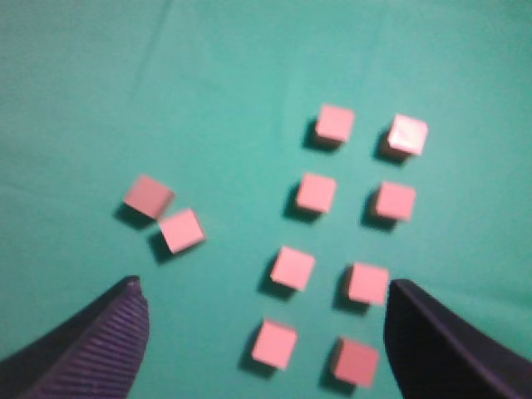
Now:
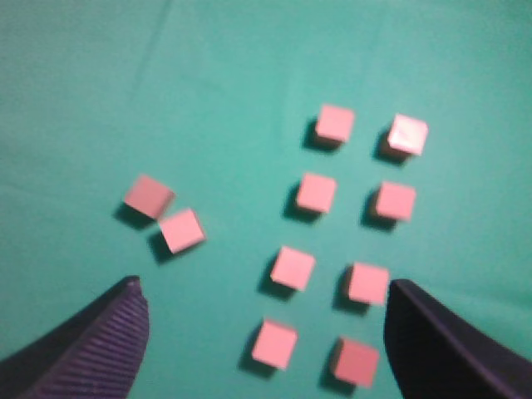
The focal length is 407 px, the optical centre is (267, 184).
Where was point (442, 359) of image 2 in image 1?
on the gripper
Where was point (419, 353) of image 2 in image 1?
on the gripper
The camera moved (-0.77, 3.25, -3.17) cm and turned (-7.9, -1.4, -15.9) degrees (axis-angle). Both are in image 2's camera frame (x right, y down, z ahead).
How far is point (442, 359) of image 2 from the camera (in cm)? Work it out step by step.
Same point in image 1: it moves with the camera, so can't triangulate
Estimated depth ≈ 7.4 cm
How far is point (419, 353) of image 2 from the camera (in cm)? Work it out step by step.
Same point in image 1: it moves with the camera, so can't triangulate
Estimated depth ≈ 8.2 cm
